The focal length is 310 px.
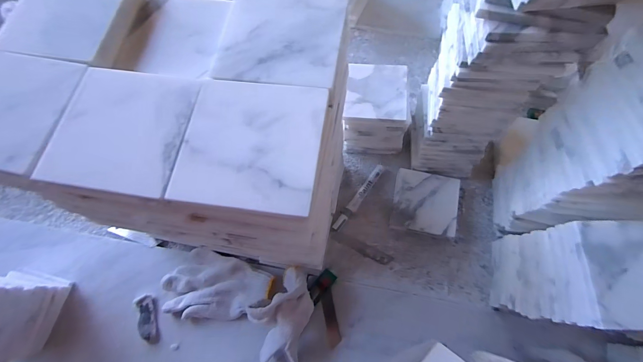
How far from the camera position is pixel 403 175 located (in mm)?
550

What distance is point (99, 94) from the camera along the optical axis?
0.252m

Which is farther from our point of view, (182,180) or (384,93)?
(384,93)

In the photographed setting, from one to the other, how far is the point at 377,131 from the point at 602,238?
309mm

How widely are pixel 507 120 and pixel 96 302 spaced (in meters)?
0.692

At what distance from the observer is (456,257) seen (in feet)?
1.750

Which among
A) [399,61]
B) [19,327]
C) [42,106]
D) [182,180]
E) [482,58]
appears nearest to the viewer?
[182,180]

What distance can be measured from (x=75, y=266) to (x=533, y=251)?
0.718 metres

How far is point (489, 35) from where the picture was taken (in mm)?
289

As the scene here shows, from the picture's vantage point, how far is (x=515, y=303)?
0.420 m

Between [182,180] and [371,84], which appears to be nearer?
[182,180]

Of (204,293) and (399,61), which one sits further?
(399,61)

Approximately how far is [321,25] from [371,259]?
0.385 m

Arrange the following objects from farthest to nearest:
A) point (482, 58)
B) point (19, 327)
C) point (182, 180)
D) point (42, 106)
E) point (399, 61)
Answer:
point (399, 61), point (19, 327), point (482, 58), point (42, 106), point (182, 180)

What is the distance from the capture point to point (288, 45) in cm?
25.1

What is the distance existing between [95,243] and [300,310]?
39.8 cm

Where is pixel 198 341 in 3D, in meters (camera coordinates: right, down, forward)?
(-0.195, 0.253, 0.496)

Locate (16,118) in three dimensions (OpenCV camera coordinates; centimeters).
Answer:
(-23.4, -4.8, 24.2)

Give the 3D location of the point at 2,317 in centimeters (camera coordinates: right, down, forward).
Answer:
(-42.8, 18.3, 42.2)

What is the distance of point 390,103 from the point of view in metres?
0.489

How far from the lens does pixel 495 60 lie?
0.308 meters

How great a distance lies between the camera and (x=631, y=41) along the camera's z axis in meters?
0.259

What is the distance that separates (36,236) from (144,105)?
540 millimetres
